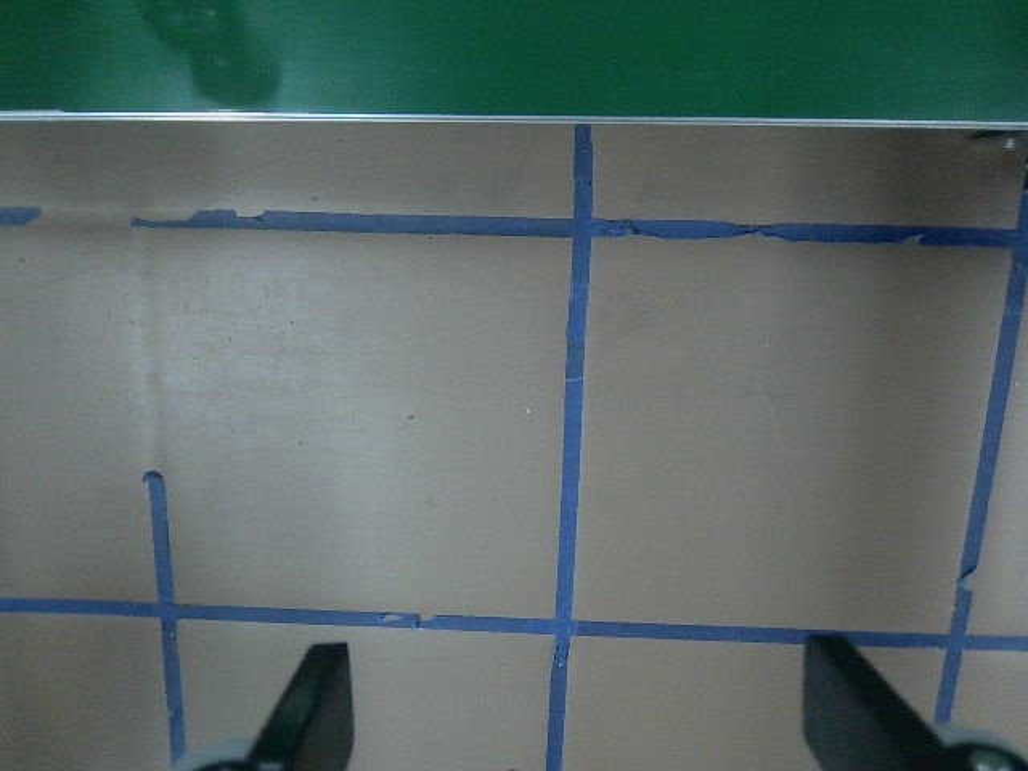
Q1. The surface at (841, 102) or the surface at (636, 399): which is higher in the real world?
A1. the surface at (841, 102)

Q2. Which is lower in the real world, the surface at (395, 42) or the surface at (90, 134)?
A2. the surface at (90, 134)

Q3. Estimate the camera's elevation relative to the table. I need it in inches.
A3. about 16.5 in

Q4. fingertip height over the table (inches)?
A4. about 10.8 in

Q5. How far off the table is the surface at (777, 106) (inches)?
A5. about 2.9 in

